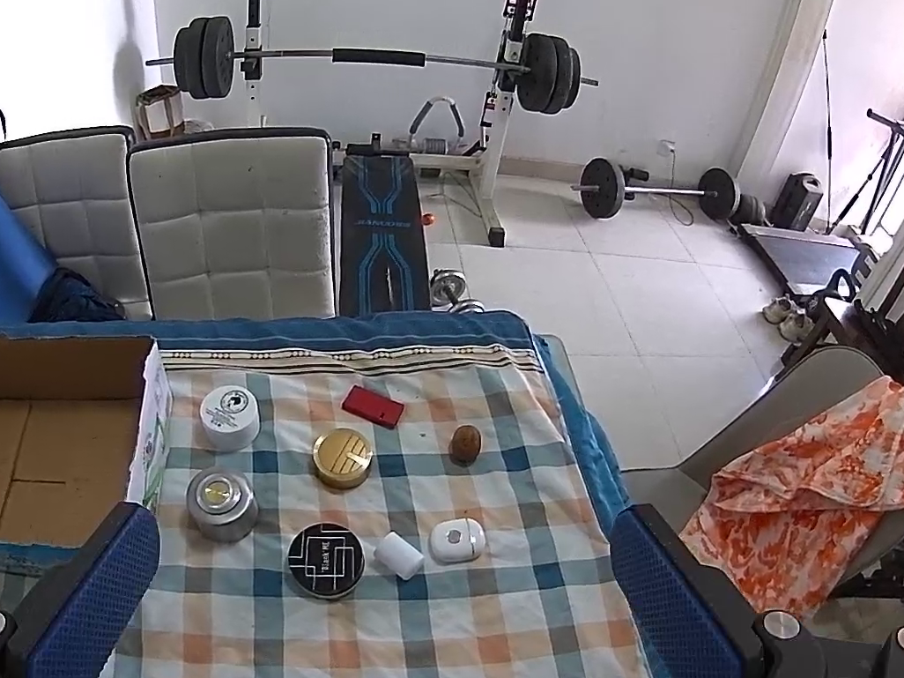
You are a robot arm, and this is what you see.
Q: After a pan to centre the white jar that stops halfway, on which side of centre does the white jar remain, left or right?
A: left
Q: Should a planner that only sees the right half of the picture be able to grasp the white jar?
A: no
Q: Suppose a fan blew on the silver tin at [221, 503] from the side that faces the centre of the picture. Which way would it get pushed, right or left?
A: left
